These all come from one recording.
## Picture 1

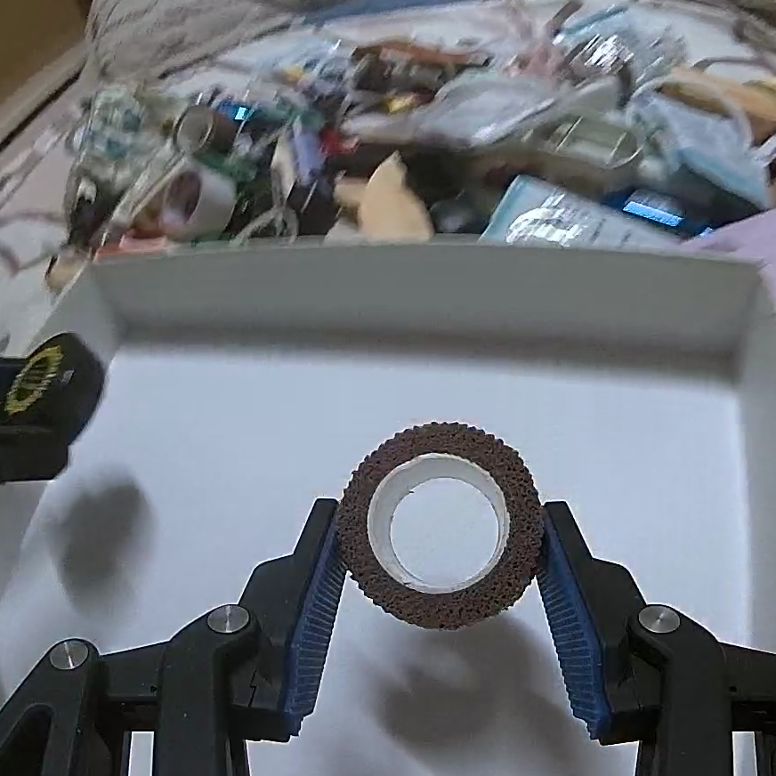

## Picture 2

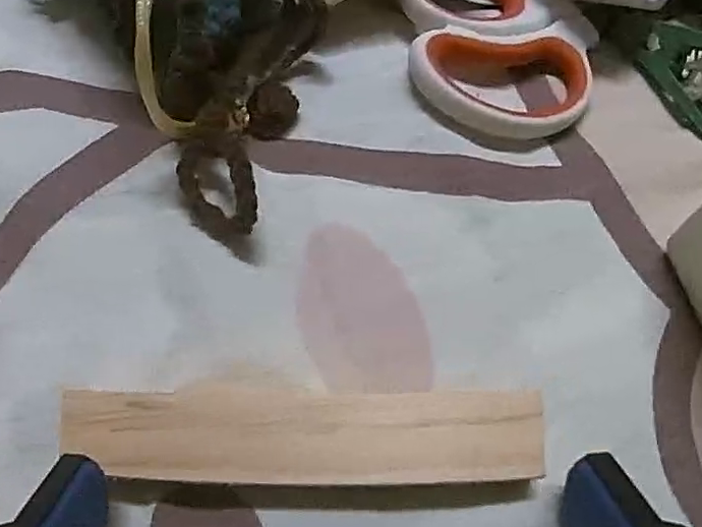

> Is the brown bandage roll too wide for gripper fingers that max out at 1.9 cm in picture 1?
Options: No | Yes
Yes
